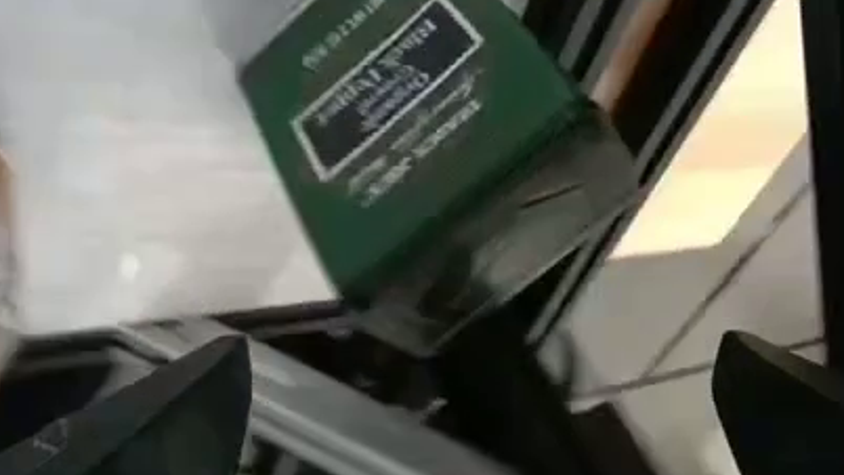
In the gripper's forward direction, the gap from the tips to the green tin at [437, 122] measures 4.8 cm.
